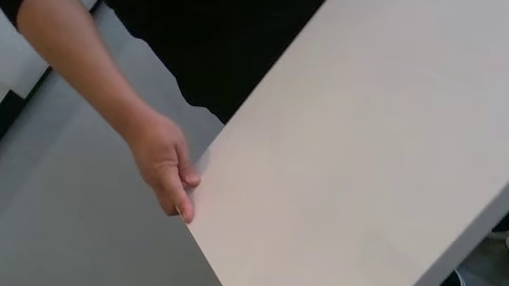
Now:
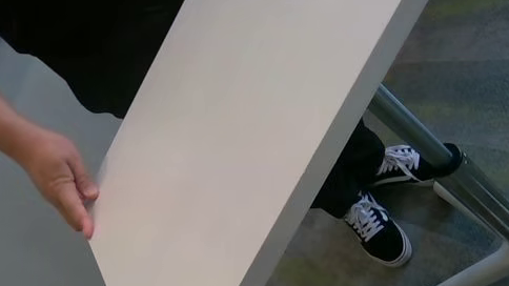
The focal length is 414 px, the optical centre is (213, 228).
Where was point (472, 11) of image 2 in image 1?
out of view
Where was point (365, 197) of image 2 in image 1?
hidden
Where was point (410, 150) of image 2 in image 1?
hidden
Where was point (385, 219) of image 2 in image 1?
hidden
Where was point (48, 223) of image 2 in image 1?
[107, 199]
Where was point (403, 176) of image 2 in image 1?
hidden
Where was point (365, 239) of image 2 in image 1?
hidden
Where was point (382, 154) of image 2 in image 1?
hidden
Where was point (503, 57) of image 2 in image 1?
out of view
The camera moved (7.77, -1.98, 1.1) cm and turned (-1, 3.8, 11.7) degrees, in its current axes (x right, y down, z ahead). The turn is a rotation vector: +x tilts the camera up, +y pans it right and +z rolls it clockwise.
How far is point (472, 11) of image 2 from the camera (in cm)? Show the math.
Match in image 1: out of view, so can't triangulate
Depth by eye ≈ 110.8 cm
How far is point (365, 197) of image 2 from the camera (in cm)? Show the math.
Match in image 1: hidden, so can't triangulate
Depth by eye ≈ 105.1 cm
